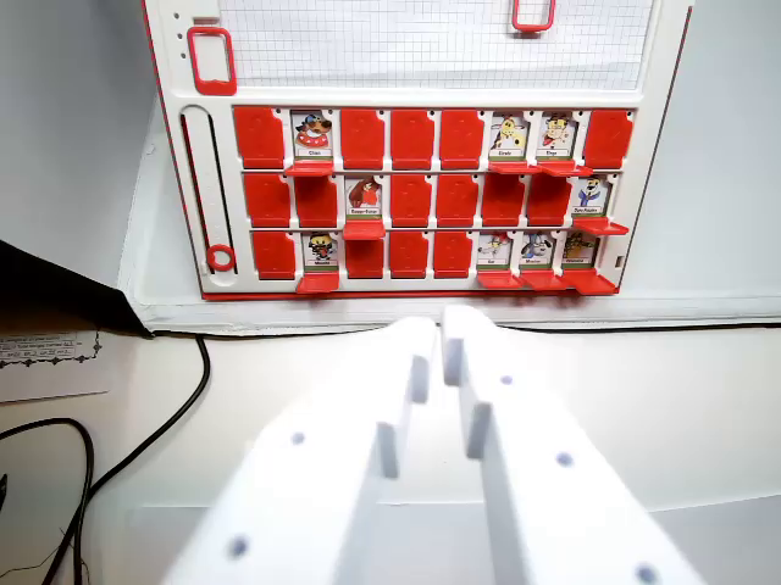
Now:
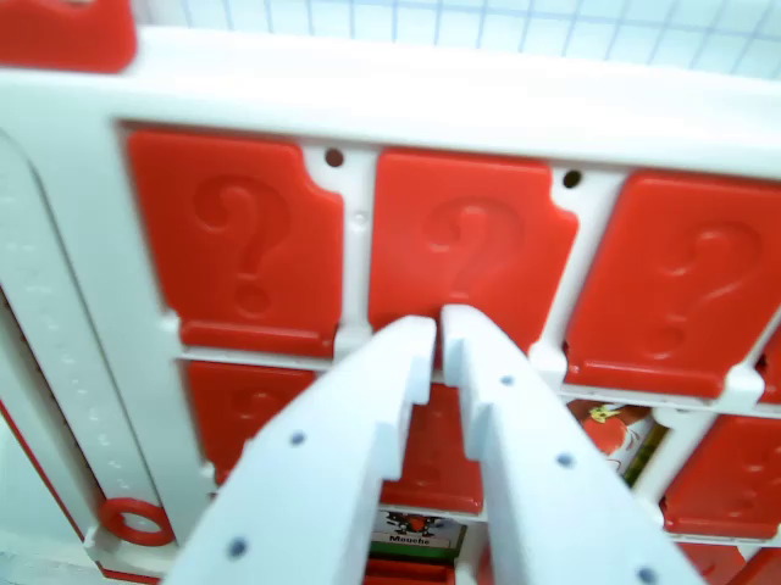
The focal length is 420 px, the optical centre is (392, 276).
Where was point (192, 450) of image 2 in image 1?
[244, 211]
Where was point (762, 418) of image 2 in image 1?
[400, 174]
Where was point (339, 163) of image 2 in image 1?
[280, 112]
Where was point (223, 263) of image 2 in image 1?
[254, 139]
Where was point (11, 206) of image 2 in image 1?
[200, 129]
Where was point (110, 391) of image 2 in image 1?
[219, 191]
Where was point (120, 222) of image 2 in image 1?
[230, 130]
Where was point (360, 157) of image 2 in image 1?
[285, 110]
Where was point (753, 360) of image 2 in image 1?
[390, 156]
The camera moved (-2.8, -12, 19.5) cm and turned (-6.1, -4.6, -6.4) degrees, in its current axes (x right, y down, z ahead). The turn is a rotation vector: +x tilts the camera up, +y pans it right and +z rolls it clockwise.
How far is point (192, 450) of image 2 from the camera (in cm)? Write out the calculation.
Same point in image 1: (244, 211)
Lens distortion: small
Without the rotation = (244, 211) rotated by (6.1, 4.6, 6.4) degrees = (288, 152)
Parallax in y = 152 - 450 = -298 px
Pixels from centre = 152 - 276 = -124 px
Depth = (focal length * move down - pixels from centre * move ahead) / parallax = (420 * (-12) - (-124) * 19.5) / (-298) = (-5040 - (-2418)) / (-298) = -2622 / (-298) = 8.8 cm
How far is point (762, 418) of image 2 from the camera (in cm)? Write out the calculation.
Same point in image 1: (400, 174)
Lens distortion: small
Without the rotation = (400, 174) rotated by (6.1, 4.6, 6.4) degrees = (449, 128)
Parallax in x = 449 - 762 = -313 px
Pixels from centre = 449 - 392 = 57 px
Depth = (focal length * move right - pixels from centre * move ahead) / parallax = (420 * (-2.8) - 57 * 19.5) / (-313) = (-1176 - 1111.5) / (-313) = -2287.5 / (-313) = 7.3 cm
